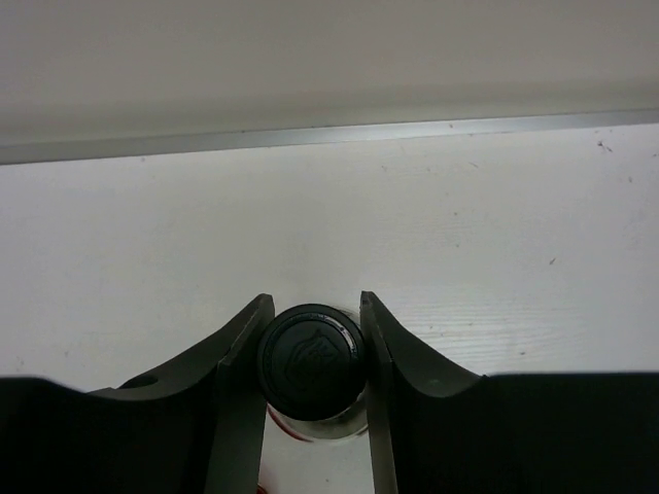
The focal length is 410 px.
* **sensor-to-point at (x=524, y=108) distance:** 0.411 m
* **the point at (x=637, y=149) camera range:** 0.404 m
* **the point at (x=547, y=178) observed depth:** 0.397 m
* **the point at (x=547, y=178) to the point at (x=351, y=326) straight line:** 0.365 m
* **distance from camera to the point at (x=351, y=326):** 0.112 m
